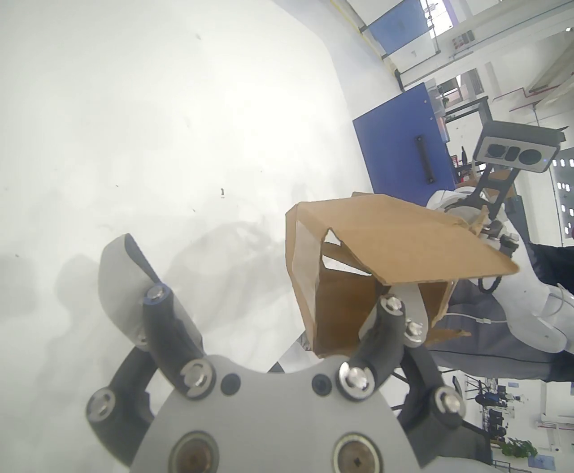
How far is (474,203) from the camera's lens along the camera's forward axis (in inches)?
10.01

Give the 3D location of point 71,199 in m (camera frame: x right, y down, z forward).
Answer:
(-0.149, -0.027, 0.147)

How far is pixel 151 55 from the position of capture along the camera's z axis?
0.209 m

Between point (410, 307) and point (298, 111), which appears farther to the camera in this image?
point (298, 111)

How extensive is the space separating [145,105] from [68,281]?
167mm

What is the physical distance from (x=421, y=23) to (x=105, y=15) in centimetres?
600.7

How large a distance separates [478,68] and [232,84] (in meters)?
7.260

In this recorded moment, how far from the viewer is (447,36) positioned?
177.00 inches

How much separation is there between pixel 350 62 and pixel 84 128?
3.870 meters

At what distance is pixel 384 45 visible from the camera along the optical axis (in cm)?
419.9

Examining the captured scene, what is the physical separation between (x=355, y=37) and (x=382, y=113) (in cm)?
427.8

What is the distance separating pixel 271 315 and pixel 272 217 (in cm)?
12.8

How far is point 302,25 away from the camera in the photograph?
1.650ft

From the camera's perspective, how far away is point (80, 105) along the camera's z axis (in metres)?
0.158

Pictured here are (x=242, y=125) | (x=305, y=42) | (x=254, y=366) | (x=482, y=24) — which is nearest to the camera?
(x=254, y=366)

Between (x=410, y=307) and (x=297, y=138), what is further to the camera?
(x=297, y=138)

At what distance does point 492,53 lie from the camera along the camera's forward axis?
13.677ft

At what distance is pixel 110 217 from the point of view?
16.3 cm

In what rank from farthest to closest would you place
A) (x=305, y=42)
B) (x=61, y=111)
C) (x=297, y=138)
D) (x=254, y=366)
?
(x=305, y=42) > (x=297, y=138) > (x=254, y=366) > (x=61, y=111)

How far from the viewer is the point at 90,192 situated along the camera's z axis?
0.156 metres

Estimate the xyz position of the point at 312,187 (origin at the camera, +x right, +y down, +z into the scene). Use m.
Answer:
(0.062, -0.090, 0.391)

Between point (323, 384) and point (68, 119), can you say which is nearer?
point (323, 384)

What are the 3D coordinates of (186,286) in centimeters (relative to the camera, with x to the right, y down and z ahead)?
(-8.5, 4.6, 19.7)
